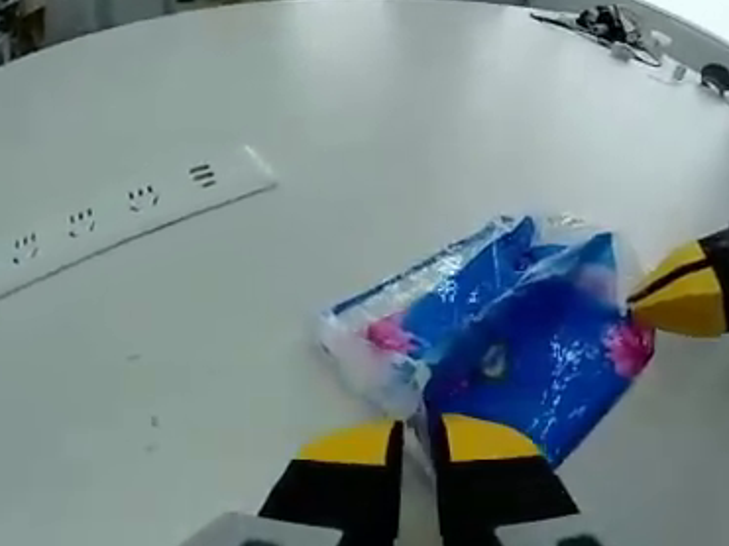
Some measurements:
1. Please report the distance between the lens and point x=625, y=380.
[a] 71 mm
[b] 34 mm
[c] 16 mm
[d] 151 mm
d
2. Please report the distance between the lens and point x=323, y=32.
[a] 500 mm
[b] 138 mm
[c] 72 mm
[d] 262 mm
a
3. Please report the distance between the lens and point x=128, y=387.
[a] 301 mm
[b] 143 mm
b
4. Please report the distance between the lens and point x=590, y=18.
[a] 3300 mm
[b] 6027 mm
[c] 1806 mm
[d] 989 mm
d
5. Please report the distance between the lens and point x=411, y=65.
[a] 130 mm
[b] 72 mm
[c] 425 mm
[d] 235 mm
c
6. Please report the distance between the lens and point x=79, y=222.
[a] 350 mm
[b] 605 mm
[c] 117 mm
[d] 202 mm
d
